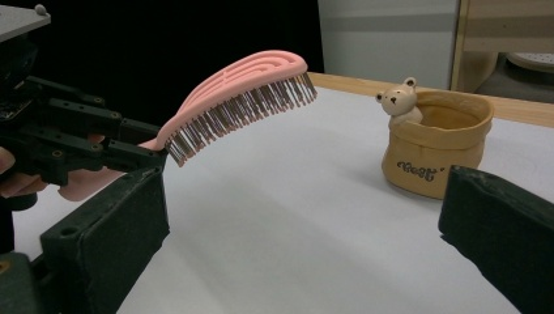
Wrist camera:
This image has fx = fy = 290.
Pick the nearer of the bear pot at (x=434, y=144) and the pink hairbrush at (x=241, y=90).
The pink hairbrush.
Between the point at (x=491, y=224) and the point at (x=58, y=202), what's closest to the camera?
The point at (x=491, y=224).
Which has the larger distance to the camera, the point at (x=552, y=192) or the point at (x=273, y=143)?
The point at (x=273, y=143).
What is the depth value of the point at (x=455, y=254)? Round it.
About 21 centimetres.
